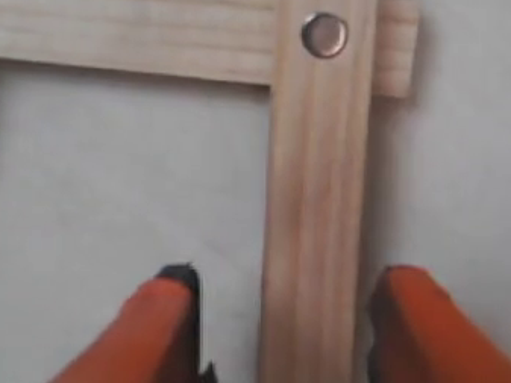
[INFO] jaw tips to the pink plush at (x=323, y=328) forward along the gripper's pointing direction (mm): can't see any pink plush
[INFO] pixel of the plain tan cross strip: (x=117, y=21)
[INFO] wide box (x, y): no wide box in view
